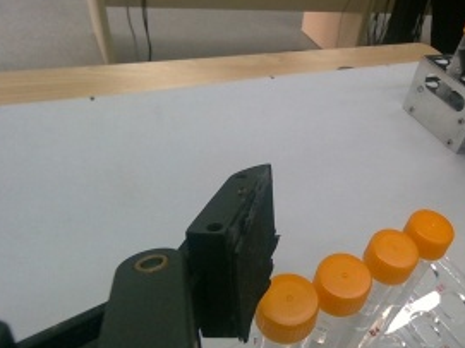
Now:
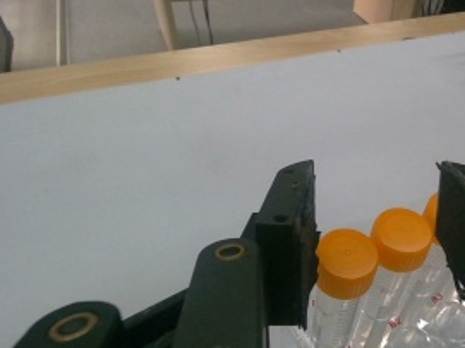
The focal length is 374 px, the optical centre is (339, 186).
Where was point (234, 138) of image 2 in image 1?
[149, 167]
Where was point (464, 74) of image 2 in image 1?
[395, 107]
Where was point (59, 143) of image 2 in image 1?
out of view
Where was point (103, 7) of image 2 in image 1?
[27, 4]
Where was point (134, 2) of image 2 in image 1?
[65, 2]
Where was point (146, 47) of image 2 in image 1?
[77, 51]
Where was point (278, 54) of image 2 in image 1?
[210, 76]
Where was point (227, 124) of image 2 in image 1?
[143, 152]
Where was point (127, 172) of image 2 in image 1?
[17, 205]
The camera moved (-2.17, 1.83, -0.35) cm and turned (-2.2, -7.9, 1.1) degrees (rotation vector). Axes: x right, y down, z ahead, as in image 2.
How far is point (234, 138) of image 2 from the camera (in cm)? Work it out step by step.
In image 1: (149, 167)
Lens distortion: small
With the camera's turn undone = (149, 167) rotated by (2.2, 7.9, -1.1) degrees = (209, 157)
Parallax in x = 209 - 234 = -25 px
Pixels from centre = 209 - 339 = -130 px
Depth = (focal length * move right - pixels from centre * move ahead) / parallax = (374 * (-2.17) - (-130) * (-0.35)) / (-25) = (-811.58 - 45.5) / (-25) = -857.08 / (-25) = 34.3 cm
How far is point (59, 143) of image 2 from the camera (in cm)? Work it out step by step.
In image 1: out of view, so can't triangulate
Depth by eye: about 31.1 cm
